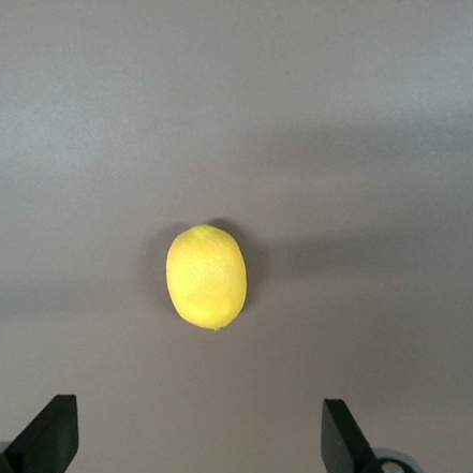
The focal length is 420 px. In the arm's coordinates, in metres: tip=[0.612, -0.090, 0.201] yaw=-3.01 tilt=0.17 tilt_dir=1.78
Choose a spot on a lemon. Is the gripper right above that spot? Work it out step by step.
Lemon: at (207, 275)
Where the gripper would land: (209, 295)
Error right in the picture ≈ -0.001 m
Error up in the picture ≈ 0.015 m
Picture right, in the arm's axes = (cos(yaw), sin(yaw)) = (cos(-3.01), sin(-3.01)) = (-0.991, -0.131)
Picture up, in the arm's axes = (-sin(yaw), cos(yaw)) = (0.131, -0.991)
Move = error right * picture right + error up * picture up = -0.001 * (-0.991, -0.131) + 0.015 * (0.131, -0.991) = (0.003, -0.015) m
Goal = tip + move = (0.612, -0.090) + (0.003, -0.015) = (0.615, -0.105) m
Distance to move = sqrt(0.003^2 + (-0.015)^2) = 0.015 m
Lined up (within 0.02 m)? 0.015 < 0.02, so yes
